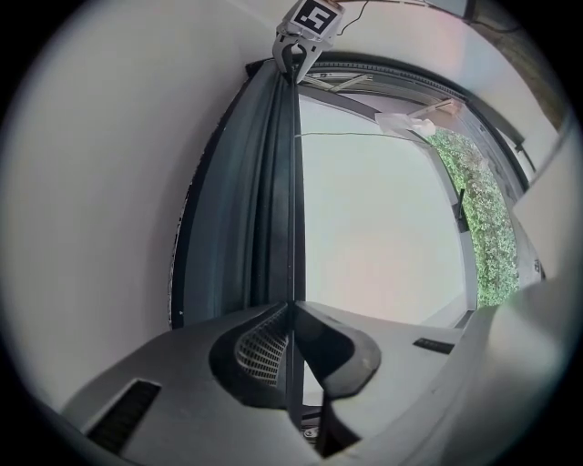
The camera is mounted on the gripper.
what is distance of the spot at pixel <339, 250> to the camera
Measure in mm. ~237 millimetres
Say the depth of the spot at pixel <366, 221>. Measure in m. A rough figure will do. ~0.27 metres
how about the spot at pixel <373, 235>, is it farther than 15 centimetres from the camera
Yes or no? Yes
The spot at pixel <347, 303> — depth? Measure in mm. ~212 millimetres
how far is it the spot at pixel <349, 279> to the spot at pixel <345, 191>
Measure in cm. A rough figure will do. ~18 centimetres
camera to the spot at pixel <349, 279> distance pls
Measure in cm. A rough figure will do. ~22 centimetres
